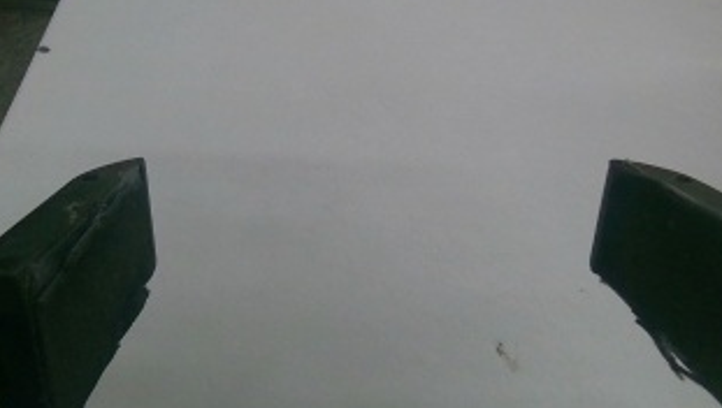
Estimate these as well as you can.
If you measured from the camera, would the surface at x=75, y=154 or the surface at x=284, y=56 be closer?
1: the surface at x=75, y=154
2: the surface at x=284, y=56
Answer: 1: the surface at x=75, y=154
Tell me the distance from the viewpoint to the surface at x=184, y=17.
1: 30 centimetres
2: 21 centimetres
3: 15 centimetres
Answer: 2: 21 centimetres
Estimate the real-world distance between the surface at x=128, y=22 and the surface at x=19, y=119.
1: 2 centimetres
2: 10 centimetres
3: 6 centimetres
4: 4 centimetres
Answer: 3: 6 centimetres
